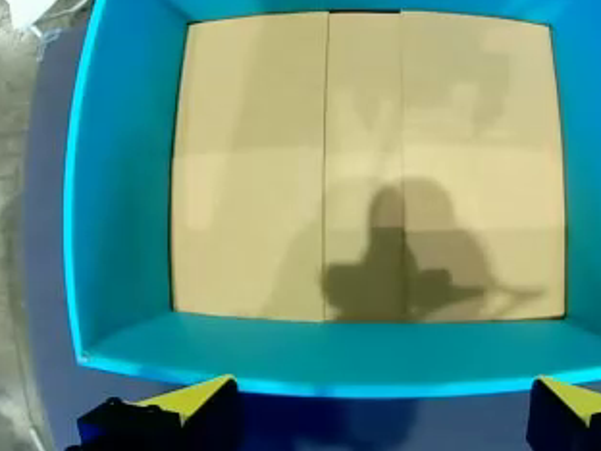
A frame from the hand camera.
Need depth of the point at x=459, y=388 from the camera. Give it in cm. About 18.8 cm from the camera.
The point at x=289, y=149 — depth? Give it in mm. 346 mm.
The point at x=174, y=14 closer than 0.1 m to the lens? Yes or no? No.
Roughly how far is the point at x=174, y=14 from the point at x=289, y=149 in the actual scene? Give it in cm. That's roughly 17.7 cm.
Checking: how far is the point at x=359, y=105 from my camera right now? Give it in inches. About 13.2 in from the camera.
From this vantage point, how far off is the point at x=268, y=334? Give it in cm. About 30.0 cm from the camera.
